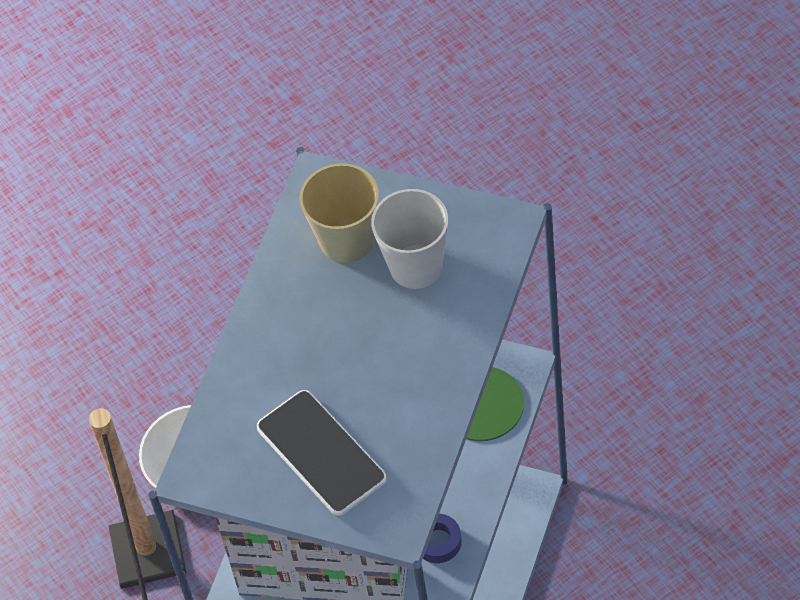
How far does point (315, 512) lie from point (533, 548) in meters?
0.72

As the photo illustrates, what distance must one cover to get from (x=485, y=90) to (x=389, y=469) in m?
1.18

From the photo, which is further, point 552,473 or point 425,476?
point 552,473

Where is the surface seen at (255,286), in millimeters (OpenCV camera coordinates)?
(-160, -15, 2863)

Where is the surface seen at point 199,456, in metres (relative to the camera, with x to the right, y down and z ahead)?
(-0.214, 0.167, 2.753)

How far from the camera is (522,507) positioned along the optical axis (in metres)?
3.40

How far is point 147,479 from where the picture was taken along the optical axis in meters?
3.44

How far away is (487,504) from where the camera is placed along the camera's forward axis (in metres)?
3.05

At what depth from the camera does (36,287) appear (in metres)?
3.67

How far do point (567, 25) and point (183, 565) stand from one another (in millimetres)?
1029

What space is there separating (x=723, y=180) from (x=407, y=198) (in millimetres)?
970

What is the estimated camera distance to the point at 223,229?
369.5 cm

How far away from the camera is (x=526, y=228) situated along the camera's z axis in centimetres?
287.5

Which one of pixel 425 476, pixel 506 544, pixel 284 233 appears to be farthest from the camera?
pixel 506 544

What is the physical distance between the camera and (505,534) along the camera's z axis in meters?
3.38

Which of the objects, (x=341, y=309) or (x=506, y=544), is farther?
(x=506, y=544)

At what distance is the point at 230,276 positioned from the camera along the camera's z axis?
3.65 meters

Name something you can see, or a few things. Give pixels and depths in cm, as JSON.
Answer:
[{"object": "cup", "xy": [411, 236], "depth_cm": 285.9}]
